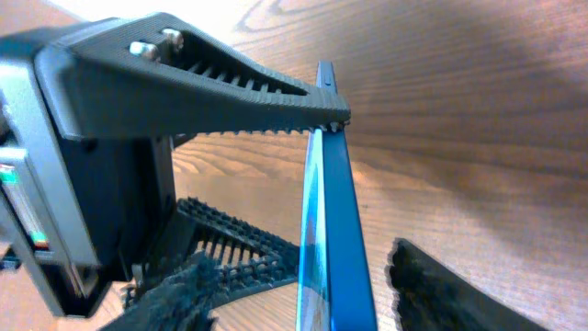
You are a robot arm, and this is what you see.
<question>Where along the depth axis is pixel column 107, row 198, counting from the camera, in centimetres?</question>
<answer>~9.6 cm</answer>
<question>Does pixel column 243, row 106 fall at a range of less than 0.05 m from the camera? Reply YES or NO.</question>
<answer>NO</answer>
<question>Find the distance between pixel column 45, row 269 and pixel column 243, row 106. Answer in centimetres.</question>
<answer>~8.9 cm</answer>
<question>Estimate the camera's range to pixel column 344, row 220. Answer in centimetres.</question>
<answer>~7.0 cm</answer>
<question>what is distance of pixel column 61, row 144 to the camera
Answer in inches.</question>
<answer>~2.8 in</answer>
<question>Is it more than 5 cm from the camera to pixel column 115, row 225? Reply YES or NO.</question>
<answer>YES</answer>
